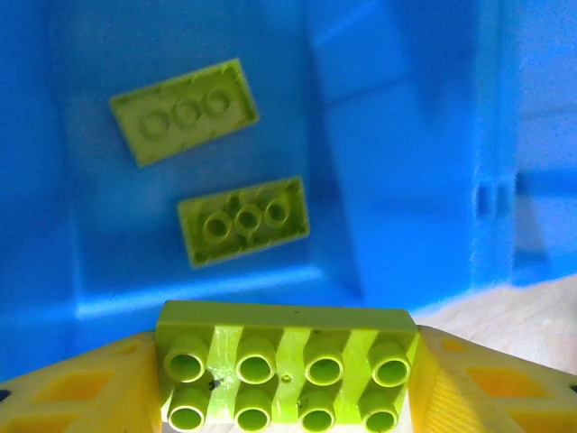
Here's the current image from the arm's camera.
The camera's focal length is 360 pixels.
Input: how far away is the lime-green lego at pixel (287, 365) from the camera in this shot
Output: around 87 millimeters
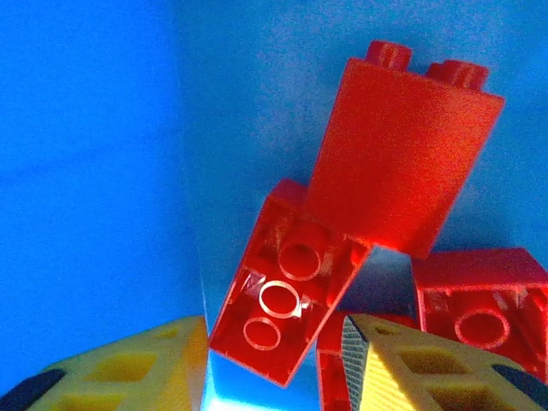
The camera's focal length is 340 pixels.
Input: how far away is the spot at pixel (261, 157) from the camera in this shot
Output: around 113 millimeters
